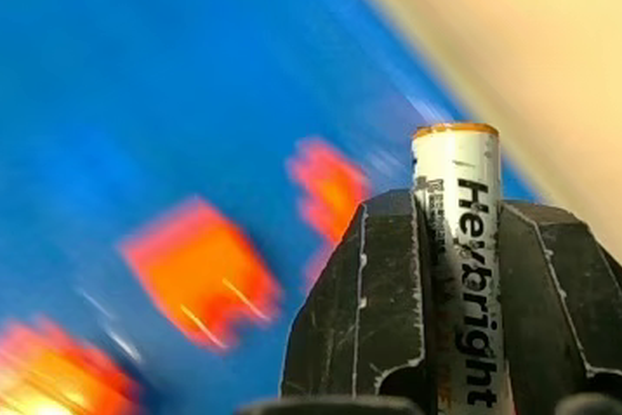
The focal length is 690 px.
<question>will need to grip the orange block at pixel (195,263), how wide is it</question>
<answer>32 mm.</answer>
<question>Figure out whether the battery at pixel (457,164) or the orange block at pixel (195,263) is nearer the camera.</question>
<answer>The battery.</answer>
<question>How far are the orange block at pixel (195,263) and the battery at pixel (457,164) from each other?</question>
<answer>129 mm.</answer>
